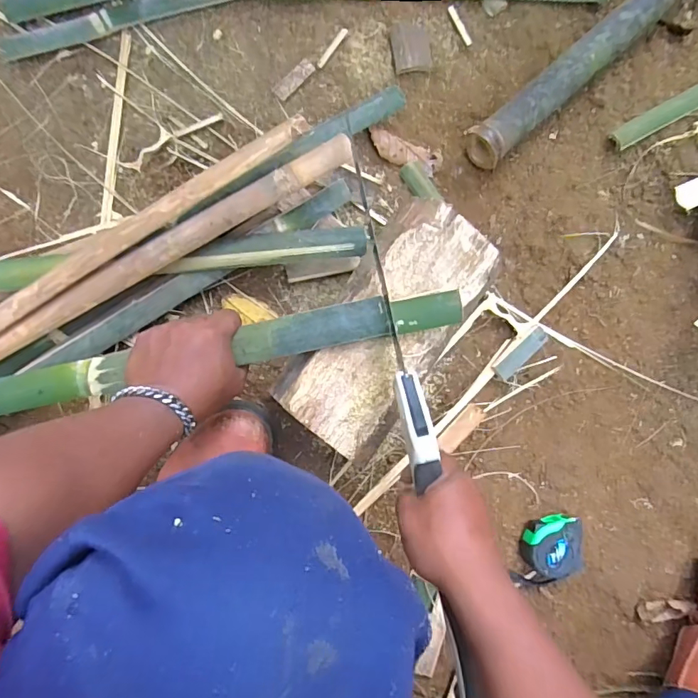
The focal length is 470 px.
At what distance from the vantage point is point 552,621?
0.605 metres

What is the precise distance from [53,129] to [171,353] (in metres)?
0.372

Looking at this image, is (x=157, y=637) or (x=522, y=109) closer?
(x=157, y=637)

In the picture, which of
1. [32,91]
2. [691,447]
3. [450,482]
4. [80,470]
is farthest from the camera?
[691,447]

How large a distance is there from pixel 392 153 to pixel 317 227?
0.143 m

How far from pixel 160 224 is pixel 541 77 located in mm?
509

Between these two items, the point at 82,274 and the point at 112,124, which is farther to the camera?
the point at 112,124

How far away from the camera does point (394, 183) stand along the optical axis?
2.035 ft

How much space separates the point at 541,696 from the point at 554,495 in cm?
36.2

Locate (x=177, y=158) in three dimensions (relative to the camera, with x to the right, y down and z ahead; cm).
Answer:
(-21.4, -23.8, 58.6)

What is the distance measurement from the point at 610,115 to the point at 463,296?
40.0 cm

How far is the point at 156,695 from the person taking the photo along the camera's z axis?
13.4cm

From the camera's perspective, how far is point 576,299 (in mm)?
629

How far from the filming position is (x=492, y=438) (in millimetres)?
604

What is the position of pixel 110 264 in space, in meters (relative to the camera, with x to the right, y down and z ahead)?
(-0.261, -0.093, 0.513)

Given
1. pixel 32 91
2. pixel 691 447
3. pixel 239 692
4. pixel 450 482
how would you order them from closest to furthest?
pixel 239 692 < pixel 450 482 < pixel 32 91 < pixel 691 447

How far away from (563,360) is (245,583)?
565 millimetres

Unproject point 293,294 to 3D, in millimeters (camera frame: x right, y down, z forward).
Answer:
(-70, -69, 599)

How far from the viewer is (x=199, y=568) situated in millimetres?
153

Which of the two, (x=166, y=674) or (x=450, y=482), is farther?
(x=450, y=482)

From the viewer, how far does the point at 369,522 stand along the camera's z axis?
596 mm

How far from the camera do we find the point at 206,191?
50.7 centimetres

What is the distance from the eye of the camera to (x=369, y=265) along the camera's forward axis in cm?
48.8
